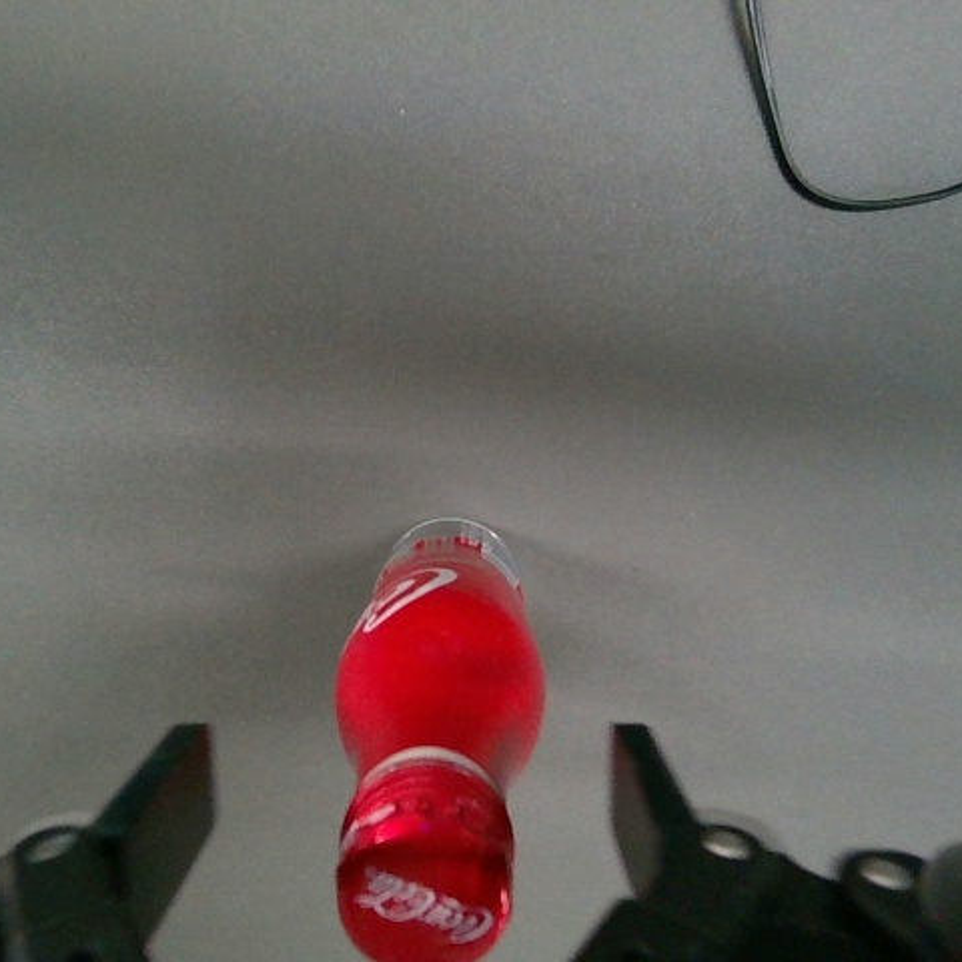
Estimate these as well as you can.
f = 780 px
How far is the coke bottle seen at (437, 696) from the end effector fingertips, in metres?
0.015 metres
